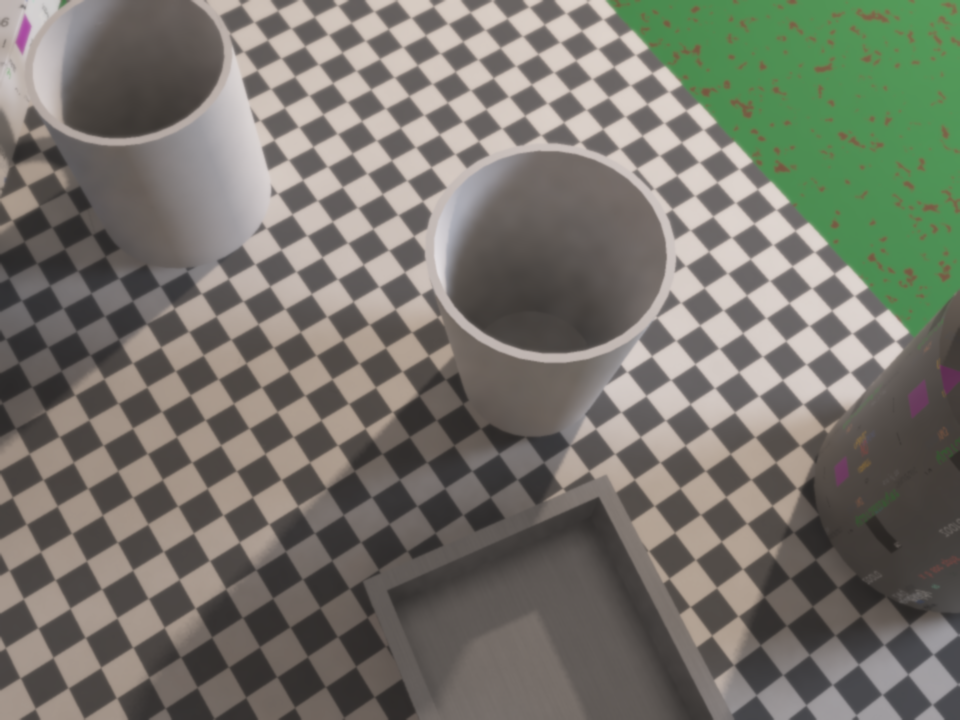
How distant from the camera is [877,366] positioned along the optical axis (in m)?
0.45

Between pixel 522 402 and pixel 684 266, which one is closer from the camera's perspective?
pixel 522 402

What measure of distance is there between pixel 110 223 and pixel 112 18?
0.266 feet

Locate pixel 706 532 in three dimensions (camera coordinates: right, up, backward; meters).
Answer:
(0.089, -0.068, -0.419)

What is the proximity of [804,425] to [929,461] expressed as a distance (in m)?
0.11

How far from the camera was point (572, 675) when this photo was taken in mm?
393

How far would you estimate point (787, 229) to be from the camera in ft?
1.56

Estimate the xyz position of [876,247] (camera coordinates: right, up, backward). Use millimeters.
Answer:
(176, 50, -474)

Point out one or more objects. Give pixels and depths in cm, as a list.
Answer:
- mug (143, 90): 46.1 cm

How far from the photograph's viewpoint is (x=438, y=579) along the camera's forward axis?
398 millimetres

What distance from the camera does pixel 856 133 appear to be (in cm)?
49.9

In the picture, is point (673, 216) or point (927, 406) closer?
point (927, 406)

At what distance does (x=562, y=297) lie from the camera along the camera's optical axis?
0.44m

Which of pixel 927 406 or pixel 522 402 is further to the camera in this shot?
pixel 522 402

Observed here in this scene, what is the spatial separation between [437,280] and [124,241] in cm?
17.4

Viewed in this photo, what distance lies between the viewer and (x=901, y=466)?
0.34m

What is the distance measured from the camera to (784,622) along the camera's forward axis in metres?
0.41

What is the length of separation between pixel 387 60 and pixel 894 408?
29.0 centimetres
